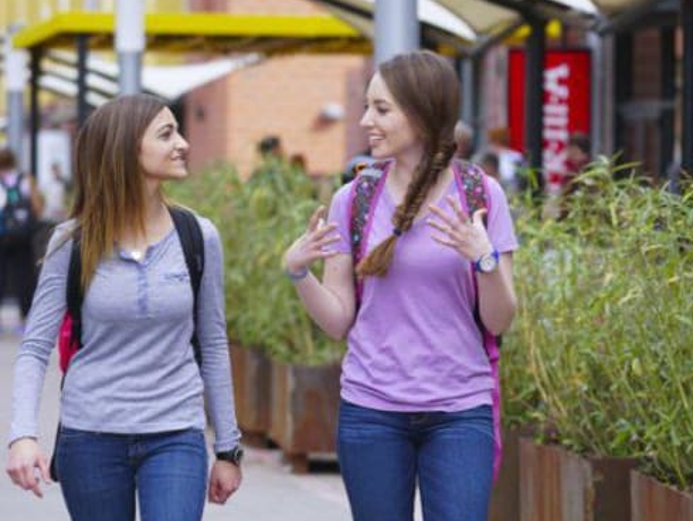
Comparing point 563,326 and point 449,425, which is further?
point 563,326

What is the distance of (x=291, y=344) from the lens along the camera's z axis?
44.0 feet

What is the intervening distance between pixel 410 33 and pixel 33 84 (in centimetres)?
1541

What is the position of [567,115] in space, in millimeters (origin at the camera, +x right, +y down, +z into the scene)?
(1971, -1295, 21998)

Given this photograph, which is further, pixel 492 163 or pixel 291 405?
pixel 492 163

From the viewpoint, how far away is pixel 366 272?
571 centimetres

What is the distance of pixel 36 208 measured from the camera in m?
23.8

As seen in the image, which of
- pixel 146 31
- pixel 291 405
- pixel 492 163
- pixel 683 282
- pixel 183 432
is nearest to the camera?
pixel 183 432

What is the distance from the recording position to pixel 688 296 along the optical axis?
7142 millimetres

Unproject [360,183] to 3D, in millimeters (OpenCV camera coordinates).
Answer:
(34, -184, 5853)

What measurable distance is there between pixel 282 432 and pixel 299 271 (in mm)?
7251

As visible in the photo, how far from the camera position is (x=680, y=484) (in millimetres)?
7270

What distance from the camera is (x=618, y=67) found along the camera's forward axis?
22781 mm

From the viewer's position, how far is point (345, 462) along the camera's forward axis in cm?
579

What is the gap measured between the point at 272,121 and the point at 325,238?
31.4 meters

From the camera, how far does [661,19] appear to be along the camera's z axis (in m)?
21.4

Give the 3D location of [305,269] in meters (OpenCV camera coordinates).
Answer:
(-0.09, 0.02, 5.62)

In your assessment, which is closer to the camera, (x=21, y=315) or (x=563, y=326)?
(x=563, y=326)

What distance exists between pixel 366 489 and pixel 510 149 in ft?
51.5

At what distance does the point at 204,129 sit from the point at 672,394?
31.7m

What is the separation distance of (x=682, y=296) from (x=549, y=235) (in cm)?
163

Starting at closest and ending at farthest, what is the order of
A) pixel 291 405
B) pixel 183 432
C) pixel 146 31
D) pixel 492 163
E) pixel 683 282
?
pixel 183 432 → pixel 683 282 → pixel 291 405 → pixel 492 163 → pixel 146 31

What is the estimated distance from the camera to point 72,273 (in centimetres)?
555
